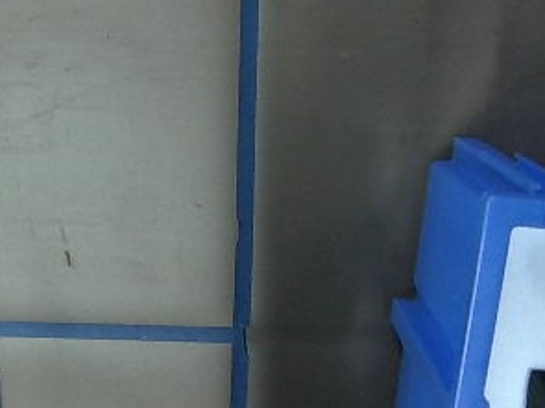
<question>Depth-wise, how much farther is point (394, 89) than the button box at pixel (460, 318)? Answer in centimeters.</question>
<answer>8.5</answer>
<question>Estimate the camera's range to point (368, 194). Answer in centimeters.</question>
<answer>49.2</answer>
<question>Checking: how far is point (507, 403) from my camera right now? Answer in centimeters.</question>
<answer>49.8</answer>
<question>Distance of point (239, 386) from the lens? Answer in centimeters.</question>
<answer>51.9</answer>
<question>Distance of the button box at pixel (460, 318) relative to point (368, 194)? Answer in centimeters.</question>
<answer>11.8</answer>
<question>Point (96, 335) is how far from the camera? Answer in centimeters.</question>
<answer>50.7</answer>
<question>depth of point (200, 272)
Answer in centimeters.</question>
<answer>49.9</answer>
